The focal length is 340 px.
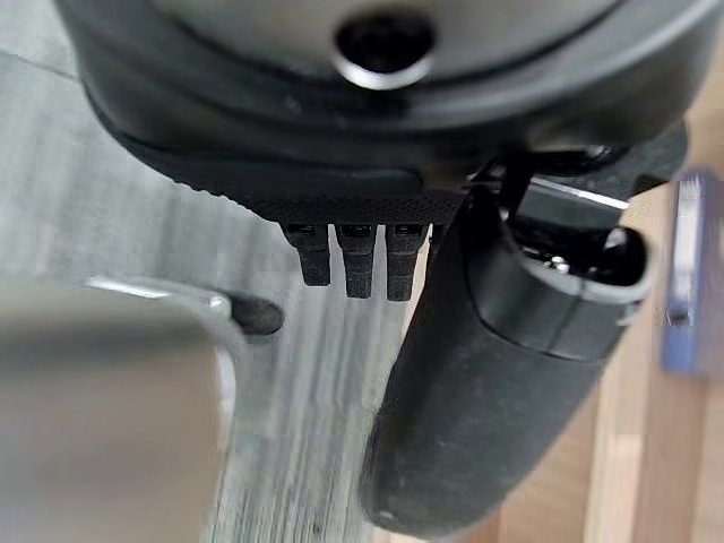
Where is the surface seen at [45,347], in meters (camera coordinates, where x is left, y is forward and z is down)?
(0.147, 0.149, 0.028)

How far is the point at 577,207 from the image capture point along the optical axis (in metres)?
0.054

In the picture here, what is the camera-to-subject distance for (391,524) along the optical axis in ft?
0.317

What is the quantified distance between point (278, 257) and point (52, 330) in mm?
478

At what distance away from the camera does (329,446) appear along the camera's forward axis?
0.678 meters

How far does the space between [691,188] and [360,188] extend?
1.884 feet

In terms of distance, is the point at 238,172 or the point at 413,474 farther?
the point at 413,474

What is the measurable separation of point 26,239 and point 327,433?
1.876ft

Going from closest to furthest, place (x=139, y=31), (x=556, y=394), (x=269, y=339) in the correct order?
(x=139, y=31) < (x=556, y=394) < (x=269, y=339)

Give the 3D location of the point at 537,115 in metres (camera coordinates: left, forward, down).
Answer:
(-0.022, 0.046, -0.023)

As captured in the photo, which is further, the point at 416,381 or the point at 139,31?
the point at 416,381

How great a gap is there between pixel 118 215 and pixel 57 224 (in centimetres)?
7.7

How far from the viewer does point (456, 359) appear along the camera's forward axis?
0.210ft

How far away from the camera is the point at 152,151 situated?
0.185ft

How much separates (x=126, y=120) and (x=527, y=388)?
0.079 m

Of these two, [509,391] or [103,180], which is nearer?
[509,391]

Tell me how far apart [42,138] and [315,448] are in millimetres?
668

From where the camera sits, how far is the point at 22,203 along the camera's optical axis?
0.474m

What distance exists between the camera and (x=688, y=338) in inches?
16.68

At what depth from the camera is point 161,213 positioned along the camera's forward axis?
1.786ft

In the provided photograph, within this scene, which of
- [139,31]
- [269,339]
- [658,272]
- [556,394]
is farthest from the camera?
[269,339]

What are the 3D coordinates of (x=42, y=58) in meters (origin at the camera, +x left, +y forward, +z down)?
(0.498, 0.487, -0.336)

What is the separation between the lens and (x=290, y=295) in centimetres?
63.5
